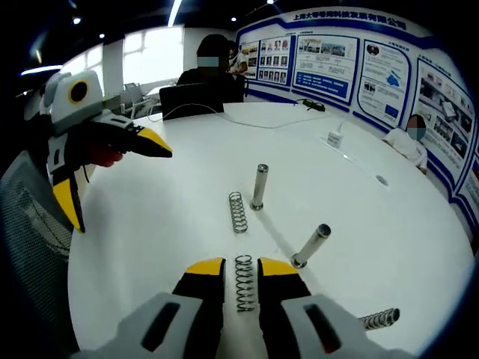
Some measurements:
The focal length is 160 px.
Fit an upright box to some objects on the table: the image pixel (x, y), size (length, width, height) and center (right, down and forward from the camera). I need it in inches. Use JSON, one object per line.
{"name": "silver metal pin", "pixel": [299, 259], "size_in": [0.5, 0.4, 2.3], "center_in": [2.3, 2.4, 4.5]}
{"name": "silver metal pin", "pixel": [257, 203], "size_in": [0.6, 0.3, 2.3], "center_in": [0.9, 0.5, 6.8]}

